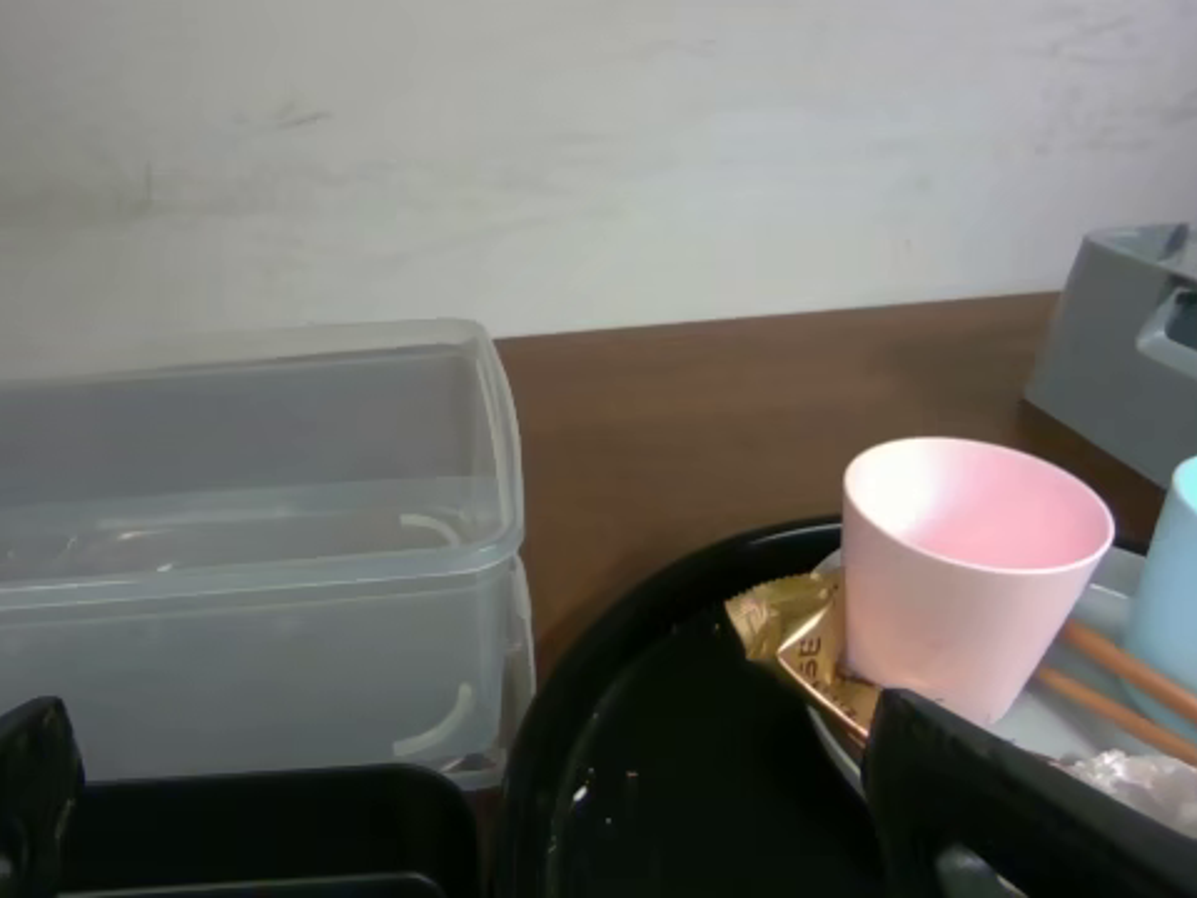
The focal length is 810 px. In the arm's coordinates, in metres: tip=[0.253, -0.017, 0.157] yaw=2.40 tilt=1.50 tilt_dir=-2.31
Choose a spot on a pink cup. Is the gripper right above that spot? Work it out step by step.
Pink cup: at (978, 532)
Going straight down, the gripper lands: below the image
Gap right in the image ≈ 0.175 m
Gap up in the image ≈ 0.170 m
Image right, in the arm's axes = (cos(yaw), sin(yaw)) = (cos(2.40), sin(2.40)) = (-0.737, 0.675)
Image up, in the arm's axes = (-sin(yaw), cos(yaw)) = (-0.675, -0.737)
Move = gap right × image right + gap up × image up = 0.175 × (-0.737, 0.675) + 0.170 × (-0.675, -0.737) = (-0.244, -0.007) m
New position = tip + move = (0.253, -0.017) + (-0.244, -0.007) = (0.009, -0.024) m
Length of the move = √((-0.244)² + (-0.007)²) = 0.244 m
Lined up (within 0.02 m)? 0.244 ≥ 0.02, so no
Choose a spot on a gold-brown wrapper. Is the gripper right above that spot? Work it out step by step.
Gold-brown wrapper: at (784, 614)
Going straight down, the gripper lands: below the image
Gap right in the image ≈ 0.103 m
Gap up in the image ≈ 0.153 m
Image right, in the arm's axes = (cos(yaw), sin(yaw)) = (cos(2.40), sin(2.40)) = (-0.737, 0.675)
Image up, in the arm's axes = (-sin(yaw), cos(yaw)) = (-0.675, -0.737)
Move = gap right × image right + gap up × image up = 0.103 × (-0.737, 0.675) + 0.153 × (-0.675, -0.737) = (-0.179, -0.043) m
New position = tip + move = (0.253, -0.017) + (-0.179, -0.043) = (0.074, -0.060) m
Length of the move = √((-0.179)² + (-0.043)²) = 0.184 m
Lined up (within 0.02 m)? 0.184 ≥ 0.02, so no
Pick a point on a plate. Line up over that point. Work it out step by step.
Plate: at (1043, 724)
Going straight down, the gripper lands: below the image
Gap right in the image ≈ 0.199 m
Gap up in the image ≈ 0.137 m
Image right, in the arm's axes = (cos(yaw), sin(yaw)) = (cos(2.40), sin(2.40)) = (-0.737, 0.675)
Image up, in the arm's axes = (-sin(yaw), cos(yaw)) = (-0.675, -0.737)
Move = gap right × image right + gap up × image up = 0.199 × (-0.737, 0.675) + 0.137 × (-0.675, -0.737) = (-0.239, 0.033) m
New position = tip + move = (0.253, -0.017) + (-0.239, 0.033) = (0.014, 0.016) m
Length of the move = √((-0.239)² + 0.033²) = 0.241 m
Lined up before the move (within 0.02 m)? 0.241 ≥ 0.02, so no
